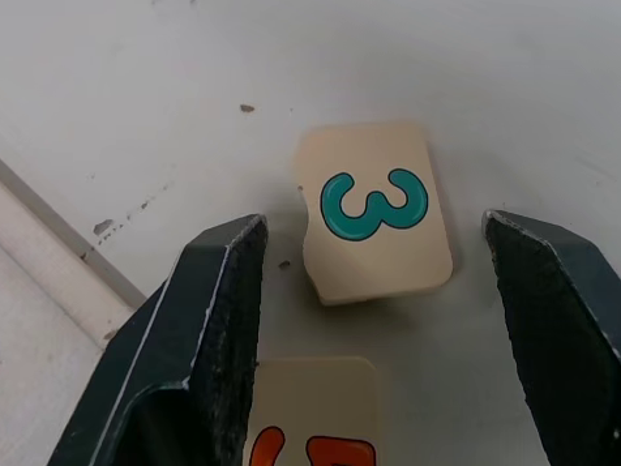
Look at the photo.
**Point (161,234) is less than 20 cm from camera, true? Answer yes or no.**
yes

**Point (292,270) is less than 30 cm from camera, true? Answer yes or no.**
yes

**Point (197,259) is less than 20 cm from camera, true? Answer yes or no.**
yes

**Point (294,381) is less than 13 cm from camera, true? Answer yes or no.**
yes

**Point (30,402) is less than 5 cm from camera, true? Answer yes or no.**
no

